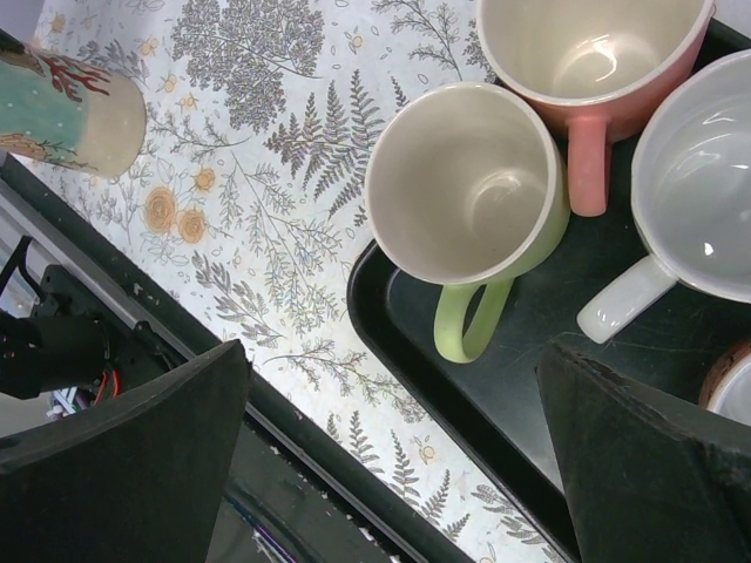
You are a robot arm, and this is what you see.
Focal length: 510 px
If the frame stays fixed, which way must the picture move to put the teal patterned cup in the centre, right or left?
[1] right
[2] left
[1]
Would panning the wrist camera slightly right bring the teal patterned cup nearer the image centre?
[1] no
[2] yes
[1]
